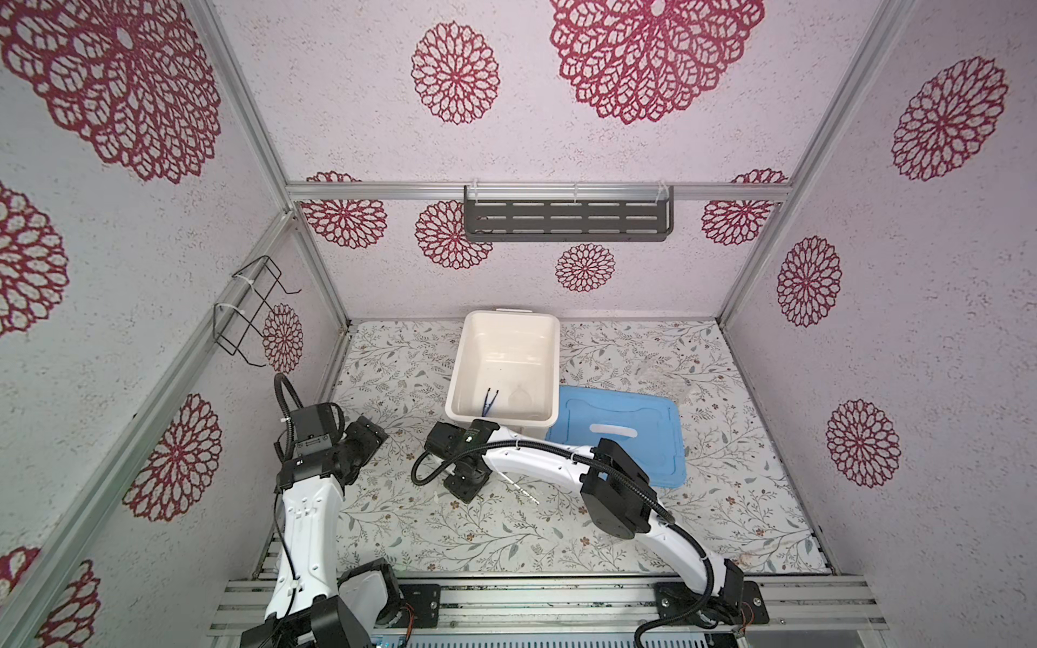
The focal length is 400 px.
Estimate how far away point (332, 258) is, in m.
1.107
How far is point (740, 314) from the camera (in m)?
1.227
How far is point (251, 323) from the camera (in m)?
0.786
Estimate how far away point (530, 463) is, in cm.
60.9
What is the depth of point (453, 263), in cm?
113.1
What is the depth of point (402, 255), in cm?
110.3
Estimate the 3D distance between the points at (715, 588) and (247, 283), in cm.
99.9
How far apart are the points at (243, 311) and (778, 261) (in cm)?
124.3
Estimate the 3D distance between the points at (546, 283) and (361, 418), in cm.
66.8
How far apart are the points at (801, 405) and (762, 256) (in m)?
0.403
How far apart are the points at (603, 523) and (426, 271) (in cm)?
83.8
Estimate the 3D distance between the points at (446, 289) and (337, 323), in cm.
36.4
